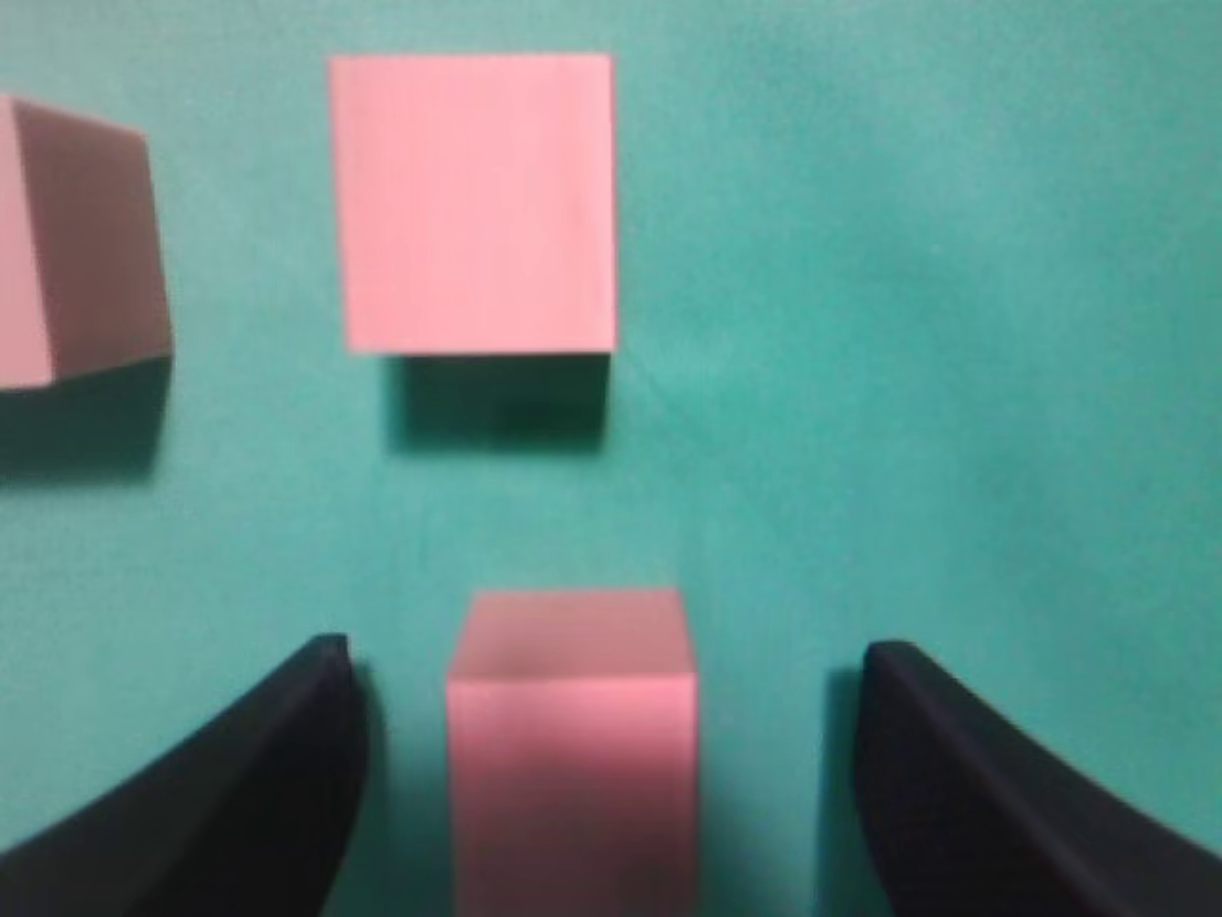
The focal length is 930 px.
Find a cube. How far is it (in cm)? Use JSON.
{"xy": [569, 734], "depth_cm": 10.5}
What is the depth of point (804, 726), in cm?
13.4
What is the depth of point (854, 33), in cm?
11.9
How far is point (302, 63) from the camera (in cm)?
11.9
